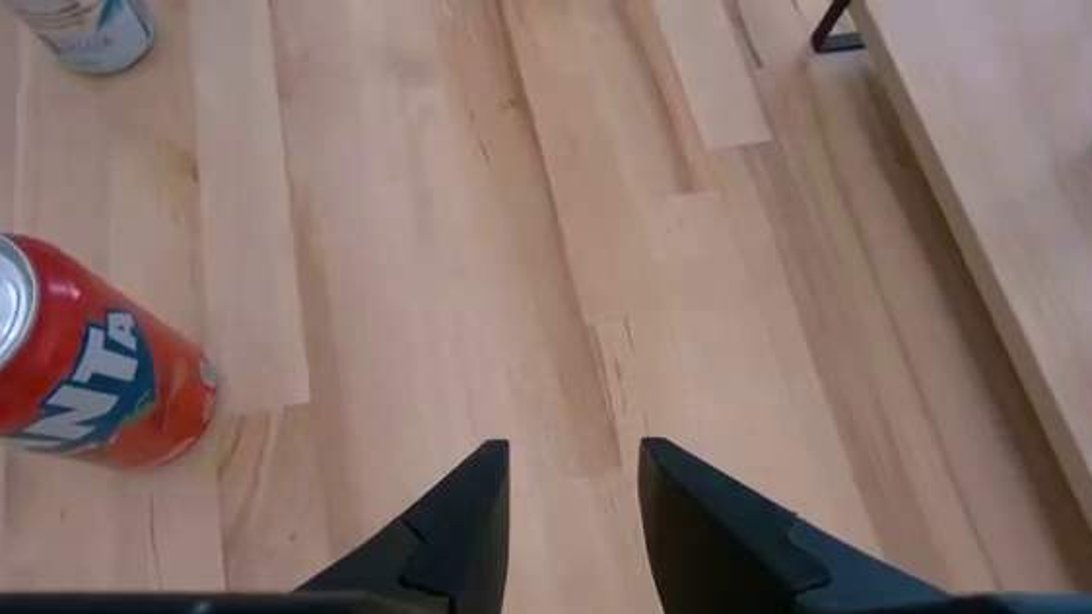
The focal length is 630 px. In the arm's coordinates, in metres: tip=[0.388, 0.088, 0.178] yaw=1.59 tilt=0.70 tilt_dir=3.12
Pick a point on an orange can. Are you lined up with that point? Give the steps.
Orange can: at (39, 370)
Spot straight below the gripper: (531, 533)
Gap right in the image ≈ -0.152 m
Gap up in the image ≈ 0.037 m
Image right, in the arm's axes = (cos(yaw), sin(yaw)) = (cos(1.59), sin(1.59)) = (-0.019, 1.000)
Image up, in the arm's axes = (-sin(yaw), cos(yaw)) = (-1.000, -0.019)
Move = gap right · image right + gap up · image up = -0.152 · (-0.019, 1.000) + 0.037 · (-1.000, -0.019) = (-0.034, -0.153) m
Goal = tip + move = (0.388, 0.088) + (-0.034, -0.153) = (0.354, -0.065) m
Distance to move = √((-0.034)² + (-0.153)²) = 0.157 m
Lined up (within 0.02 m)? 0.157 ≥ 0.02, so no
